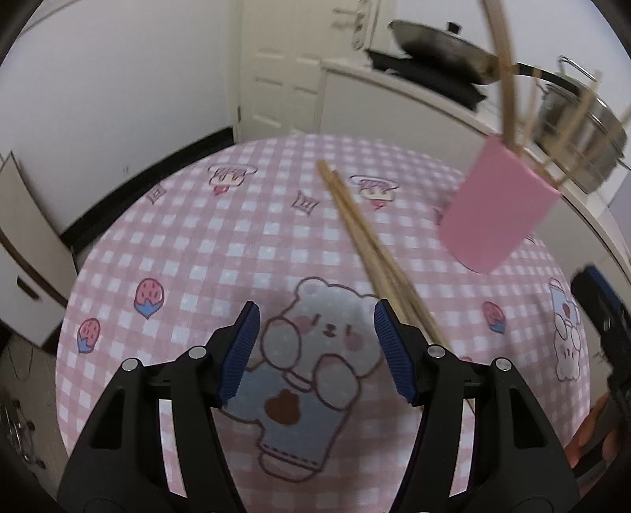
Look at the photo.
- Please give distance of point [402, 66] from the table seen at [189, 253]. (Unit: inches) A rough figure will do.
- That's roughly 20 in.
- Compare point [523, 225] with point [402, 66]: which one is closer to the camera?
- Looks like point [523, 225].
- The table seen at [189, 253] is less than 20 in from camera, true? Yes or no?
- Yes.
